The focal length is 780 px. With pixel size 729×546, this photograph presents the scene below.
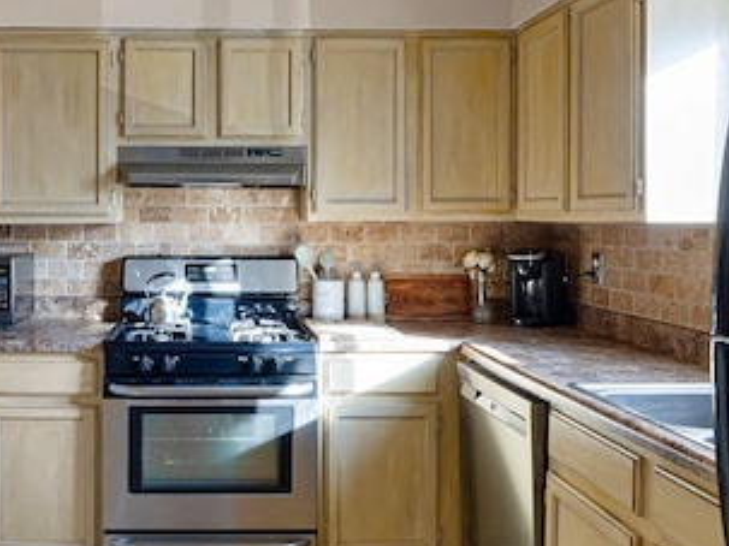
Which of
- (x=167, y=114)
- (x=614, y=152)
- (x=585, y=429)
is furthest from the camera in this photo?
(x=167, y=114)

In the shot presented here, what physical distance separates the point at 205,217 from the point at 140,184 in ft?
1.38

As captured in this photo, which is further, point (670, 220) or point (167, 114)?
point (167, 114)

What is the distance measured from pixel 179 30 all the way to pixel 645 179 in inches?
71.8

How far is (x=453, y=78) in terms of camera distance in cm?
334

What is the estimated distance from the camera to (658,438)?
70.1 inches

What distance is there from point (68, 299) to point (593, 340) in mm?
2165

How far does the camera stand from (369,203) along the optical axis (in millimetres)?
3307

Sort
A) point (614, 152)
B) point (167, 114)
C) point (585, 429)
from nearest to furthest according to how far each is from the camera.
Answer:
point (585, 429) < point (614, 152) < point (167, 114)

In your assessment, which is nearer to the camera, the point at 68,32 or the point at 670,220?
the point at 670,220

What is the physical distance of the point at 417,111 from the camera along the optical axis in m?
3.33

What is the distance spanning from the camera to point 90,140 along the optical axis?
3.03 m

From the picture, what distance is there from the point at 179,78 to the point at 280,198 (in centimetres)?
72

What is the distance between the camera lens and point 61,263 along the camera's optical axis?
10.9 feet

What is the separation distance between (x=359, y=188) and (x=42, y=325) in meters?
1.46

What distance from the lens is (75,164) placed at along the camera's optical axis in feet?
9.92

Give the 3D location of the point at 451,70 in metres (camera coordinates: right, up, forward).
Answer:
(0.34, 0.85, 3.34)

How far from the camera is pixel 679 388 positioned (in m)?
2.31

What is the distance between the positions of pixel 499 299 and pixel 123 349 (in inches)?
68.2

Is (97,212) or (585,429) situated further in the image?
(97,212)

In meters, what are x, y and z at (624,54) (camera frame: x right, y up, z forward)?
(0.77, 0.67, 2.54)

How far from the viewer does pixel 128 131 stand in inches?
121

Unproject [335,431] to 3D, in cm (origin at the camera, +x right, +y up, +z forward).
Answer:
(-12, -59, 299)
